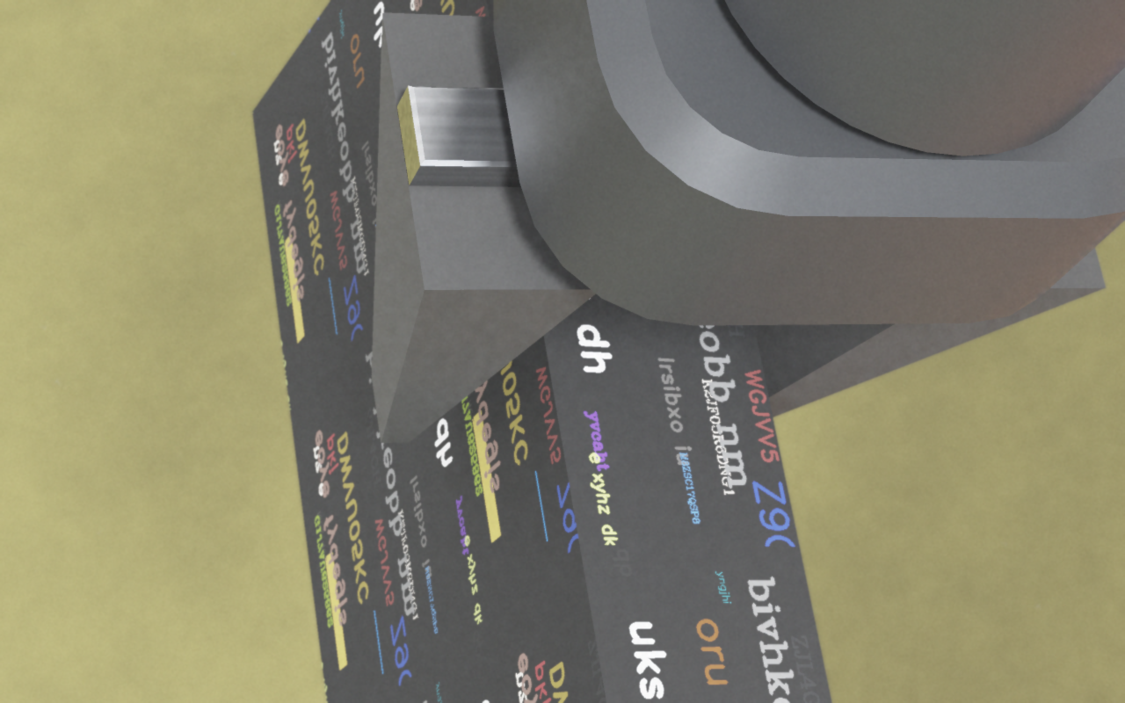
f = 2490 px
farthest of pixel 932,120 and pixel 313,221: pixel 313,221
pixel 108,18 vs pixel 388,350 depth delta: 1651mm
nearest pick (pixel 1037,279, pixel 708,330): pixel 1037,279
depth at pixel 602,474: 351mm
